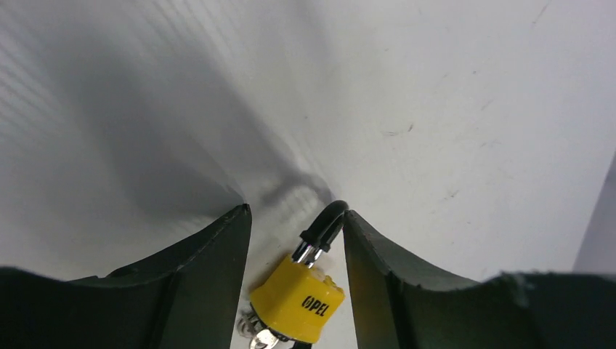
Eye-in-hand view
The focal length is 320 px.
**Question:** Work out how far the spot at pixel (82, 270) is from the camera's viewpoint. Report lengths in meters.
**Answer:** About 0.12 m.

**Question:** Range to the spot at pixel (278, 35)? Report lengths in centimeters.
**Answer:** Estimated at 12 cm.

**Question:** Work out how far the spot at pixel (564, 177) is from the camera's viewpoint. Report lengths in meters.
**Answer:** The spot at pixel (564, 177) sits about 0.37 m away.

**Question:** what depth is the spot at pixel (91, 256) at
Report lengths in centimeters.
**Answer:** 12 cm or so.

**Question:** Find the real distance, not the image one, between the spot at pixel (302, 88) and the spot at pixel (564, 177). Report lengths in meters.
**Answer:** They're about 0.39 m apart.

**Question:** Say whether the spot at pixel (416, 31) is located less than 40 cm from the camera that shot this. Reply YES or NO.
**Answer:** YES

